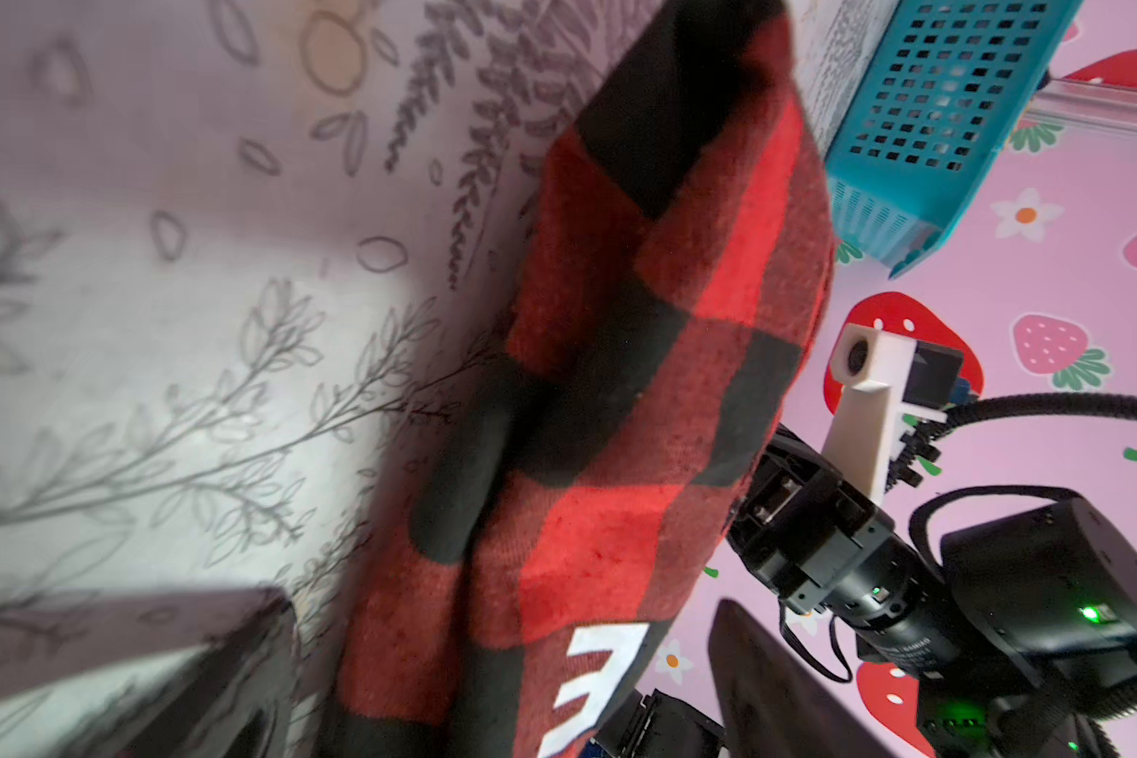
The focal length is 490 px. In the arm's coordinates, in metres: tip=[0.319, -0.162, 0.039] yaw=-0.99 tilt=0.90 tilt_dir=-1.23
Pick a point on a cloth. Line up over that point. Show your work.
Cloth: at (533, 573)
Spot straight below the gripper: (502, 619)
Error right in the picture ≈ 0.009 m
Error up in the picture ≈ 0.005 m
Picture right, in the arm's axes = (cos(yaw), sin(yaw)) = (cos(-0.99), sin(-0.99)) = (0.549, -0.836)
Picture up, in the arm's axes = (-sin(yaw), cos(yaw)) = (0.836, 0.549)
Move = error right · picture right + error up · picture up = 0.009 · (0.549, -0.836) + 0.005 · (0.836, 0.549) = (0.009, -0.005) m
New position = tip + move = (0.319, -0.162) + (0.009, -0.005) = (0.328, -0.167) m
Distance to move = √(0.009² + (-0.005)²) = 0.010 m
Lined up already (within 0.02 m)? 0.010 < 0.02, so yes
